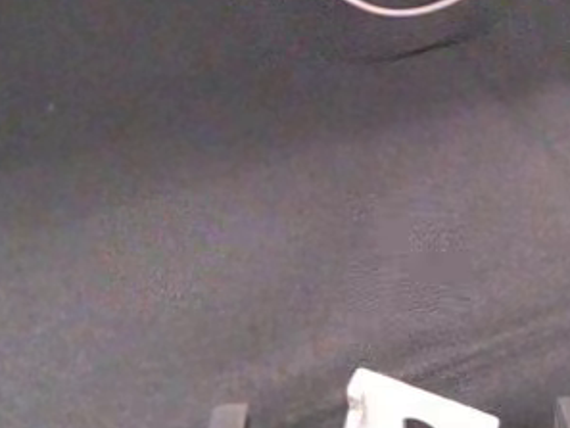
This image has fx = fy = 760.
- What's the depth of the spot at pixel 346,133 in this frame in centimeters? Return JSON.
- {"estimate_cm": 29}
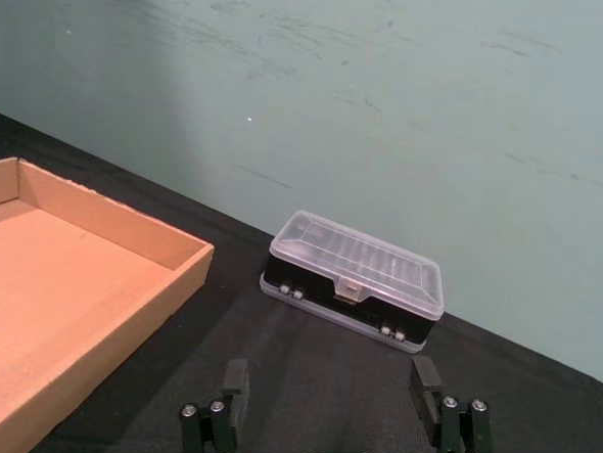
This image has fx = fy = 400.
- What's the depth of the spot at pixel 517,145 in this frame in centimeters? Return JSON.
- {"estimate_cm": 58}
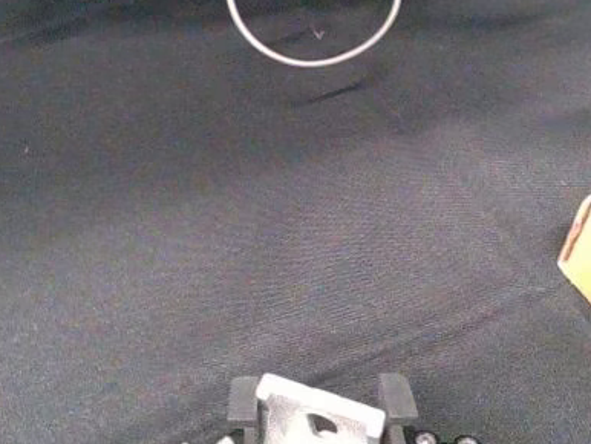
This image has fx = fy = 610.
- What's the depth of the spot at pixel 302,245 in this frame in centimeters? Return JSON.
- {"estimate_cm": 25}
